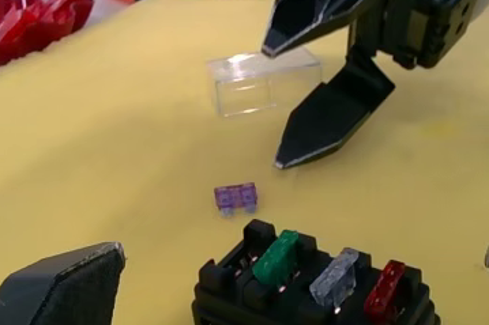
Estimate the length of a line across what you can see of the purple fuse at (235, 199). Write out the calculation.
Physical size: about 1.8 cm
Endpoints: (216, 202), (256, 197)
Size in pixels = sqrt((256 - 216)^2 + (202 - 197)^2) = 40 px
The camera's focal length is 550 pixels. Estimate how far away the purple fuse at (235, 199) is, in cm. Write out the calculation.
Distance from the camera = focal length * physical size / size in pixels = 550 * 1.8 / 40 = 24.8 cm
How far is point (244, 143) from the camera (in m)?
0.287
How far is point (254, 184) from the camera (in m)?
0.241
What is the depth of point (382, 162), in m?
0.256
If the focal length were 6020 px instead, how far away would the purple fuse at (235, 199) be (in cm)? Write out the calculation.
Distance from the camera = focal length * physical size / size in pixels = 6020 * 1.8 / 40 = 270.9 cm
